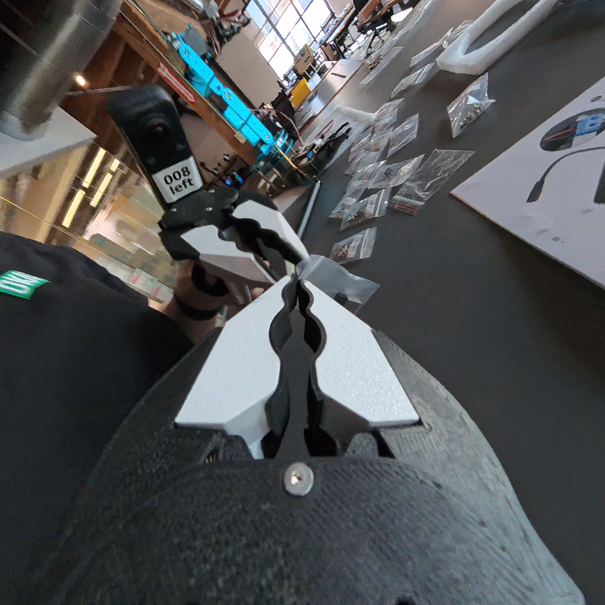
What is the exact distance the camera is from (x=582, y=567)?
0.09 metres

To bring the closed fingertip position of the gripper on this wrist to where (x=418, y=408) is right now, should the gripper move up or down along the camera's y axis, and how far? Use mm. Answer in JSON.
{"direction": "down", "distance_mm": 41}

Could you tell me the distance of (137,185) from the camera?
11.835ft

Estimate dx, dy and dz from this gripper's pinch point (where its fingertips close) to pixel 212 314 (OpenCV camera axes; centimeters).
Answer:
(-11.2, 2.8, 16.5)

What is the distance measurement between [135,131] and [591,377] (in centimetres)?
29.9

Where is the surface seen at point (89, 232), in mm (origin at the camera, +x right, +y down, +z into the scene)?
(-2240, -737, 2668)

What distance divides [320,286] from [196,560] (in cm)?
12.6

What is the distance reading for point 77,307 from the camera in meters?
0.26

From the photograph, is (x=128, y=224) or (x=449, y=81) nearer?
(x=449, y=81)

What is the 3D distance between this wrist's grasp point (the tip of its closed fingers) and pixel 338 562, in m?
0.12

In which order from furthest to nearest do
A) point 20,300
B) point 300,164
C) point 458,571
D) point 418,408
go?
point 300,164, point 20,300, point 418,408, point 458,571

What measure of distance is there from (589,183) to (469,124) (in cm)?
15.3

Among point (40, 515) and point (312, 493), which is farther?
point (40, 515)

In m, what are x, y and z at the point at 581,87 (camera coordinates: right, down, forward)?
(0.207, -0.160, 0.188)

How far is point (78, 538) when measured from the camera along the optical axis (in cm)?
4.6

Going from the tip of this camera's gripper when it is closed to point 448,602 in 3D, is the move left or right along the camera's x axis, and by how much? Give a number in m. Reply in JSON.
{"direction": "right", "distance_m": 0.023}

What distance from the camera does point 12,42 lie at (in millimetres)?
2568

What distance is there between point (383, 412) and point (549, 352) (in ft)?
0.38

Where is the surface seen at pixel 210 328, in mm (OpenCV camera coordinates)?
(-129, 37, 356)

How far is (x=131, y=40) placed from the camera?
270.6 centimetres

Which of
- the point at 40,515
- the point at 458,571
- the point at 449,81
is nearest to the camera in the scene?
the point at 458,571

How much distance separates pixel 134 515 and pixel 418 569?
0.160 ft

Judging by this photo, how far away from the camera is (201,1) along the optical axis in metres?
4.73

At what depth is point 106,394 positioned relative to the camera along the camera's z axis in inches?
9.02

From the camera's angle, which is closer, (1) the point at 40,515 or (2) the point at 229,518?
(2) the point at 229,518

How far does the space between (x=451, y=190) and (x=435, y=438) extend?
23.5cm

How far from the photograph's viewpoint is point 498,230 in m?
0.18
